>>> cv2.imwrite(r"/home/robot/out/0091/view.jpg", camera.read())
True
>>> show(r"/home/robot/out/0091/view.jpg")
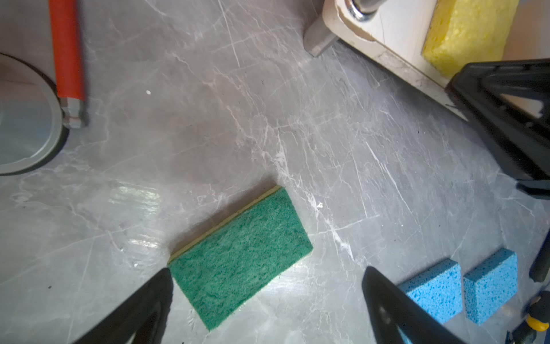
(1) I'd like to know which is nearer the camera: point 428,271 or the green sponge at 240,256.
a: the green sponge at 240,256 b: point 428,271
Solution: a
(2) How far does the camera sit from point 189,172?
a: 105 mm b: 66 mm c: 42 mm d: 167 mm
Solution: d
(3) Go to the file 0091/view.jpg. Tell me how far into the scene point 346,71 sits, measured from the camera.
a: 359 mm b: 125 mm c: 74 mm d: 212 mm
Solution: d
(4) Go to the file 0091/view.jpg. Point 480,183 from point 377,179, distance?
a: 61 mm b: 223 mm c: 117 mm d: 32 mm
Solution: b
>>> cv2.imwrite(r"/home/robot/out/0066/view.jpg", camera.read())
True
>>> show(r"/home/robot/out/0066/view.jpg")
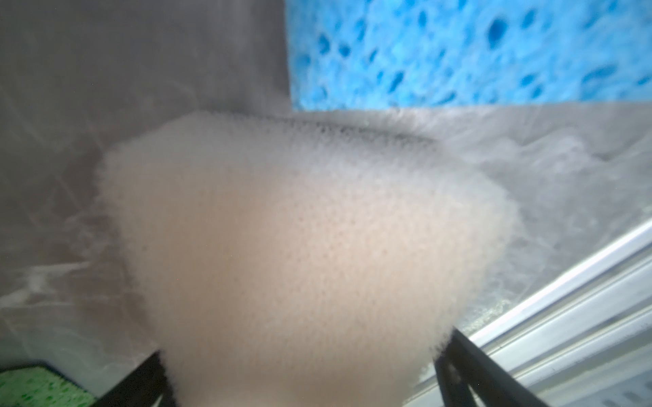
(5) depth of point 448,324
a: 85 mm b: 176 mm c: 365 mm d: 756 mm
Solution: a
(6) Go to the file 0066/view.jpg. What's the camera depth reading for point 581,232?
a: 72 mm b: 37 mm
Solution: a
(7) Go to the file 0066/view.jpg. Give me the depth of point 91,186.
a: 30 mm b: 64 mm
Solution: b
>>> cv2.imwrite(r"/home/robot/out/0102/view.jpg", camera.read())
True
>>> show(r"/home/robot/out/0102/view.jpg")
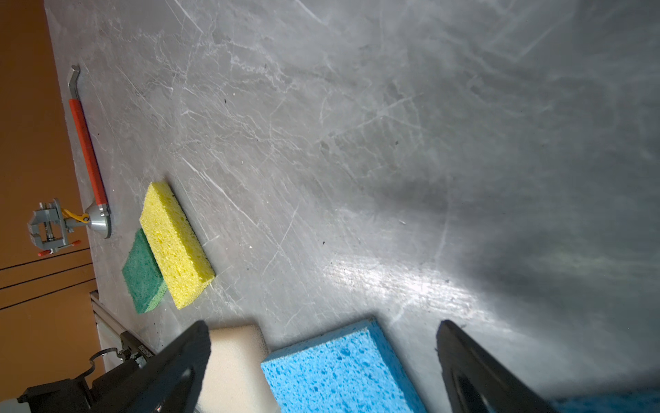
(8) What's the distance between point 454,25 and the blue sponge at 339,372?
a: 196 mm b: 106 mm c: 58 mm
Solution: a
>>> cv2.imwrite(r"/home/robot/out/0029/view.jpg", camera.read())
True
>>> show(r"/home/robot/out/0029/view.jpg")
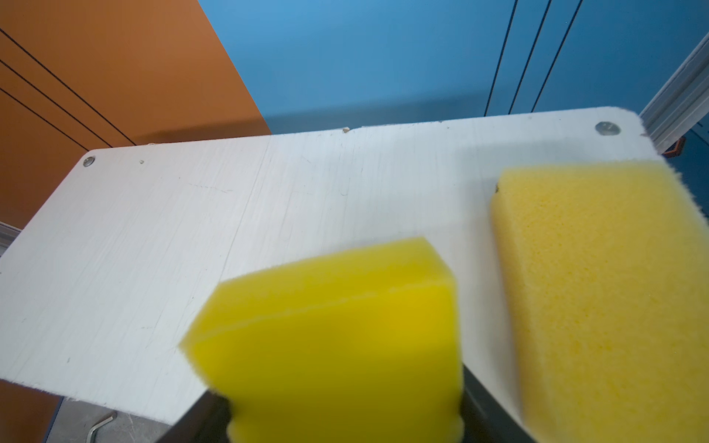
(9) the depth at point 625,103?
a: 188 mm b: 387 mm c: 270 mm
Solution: b
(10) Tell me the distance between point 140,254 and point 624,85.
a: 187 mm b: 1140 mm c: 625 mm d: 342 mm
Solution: c
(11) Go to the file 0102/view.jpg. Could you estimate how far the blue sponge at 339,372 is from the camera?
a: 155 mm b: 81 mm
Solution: a
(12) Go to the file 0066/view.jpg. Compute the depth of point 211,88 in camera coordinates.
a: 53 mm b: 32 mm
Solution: a
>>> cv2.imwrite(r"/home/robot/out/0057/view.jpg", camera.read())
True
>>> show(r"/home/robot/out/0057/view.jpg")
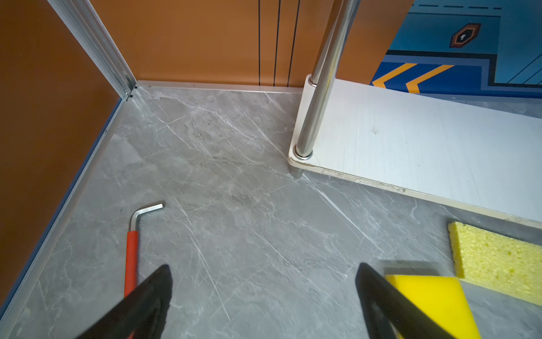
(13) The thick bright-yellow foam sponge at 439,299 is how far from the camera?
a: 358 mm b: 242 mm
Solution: b
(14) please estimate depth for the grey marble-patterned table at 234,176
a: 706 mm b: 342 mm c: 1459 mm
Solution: b
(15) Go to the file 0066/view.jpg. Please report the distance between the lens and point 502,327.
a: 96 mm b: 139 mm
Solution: a
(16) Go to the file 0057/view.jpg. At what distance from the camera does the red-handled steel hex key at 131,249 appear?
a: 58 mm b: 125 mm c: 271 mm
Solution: c
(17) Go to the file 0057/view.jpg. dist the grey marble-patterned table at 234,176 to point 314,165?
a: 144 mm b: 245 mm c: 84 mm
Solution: a
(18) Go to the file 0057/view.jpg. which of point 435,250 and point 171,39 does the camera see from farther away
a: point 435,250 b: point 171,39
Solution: b
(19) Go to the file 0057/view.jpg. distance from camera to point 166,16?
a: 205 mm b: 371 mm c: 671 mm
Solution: b
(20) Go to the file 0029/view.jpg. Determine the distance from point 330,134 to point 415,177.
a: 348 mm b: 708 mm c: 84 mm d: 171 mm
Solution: c
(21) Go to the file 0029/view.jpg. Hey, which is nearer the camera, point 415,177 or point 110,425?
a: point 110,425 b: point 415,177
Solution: b
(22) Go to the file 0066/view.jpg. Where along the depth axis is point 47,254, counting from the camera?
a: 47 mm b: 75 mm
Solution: b
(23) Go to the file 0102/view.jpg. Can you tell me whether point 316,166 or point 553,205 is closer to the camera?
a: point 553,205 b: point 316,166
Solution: a
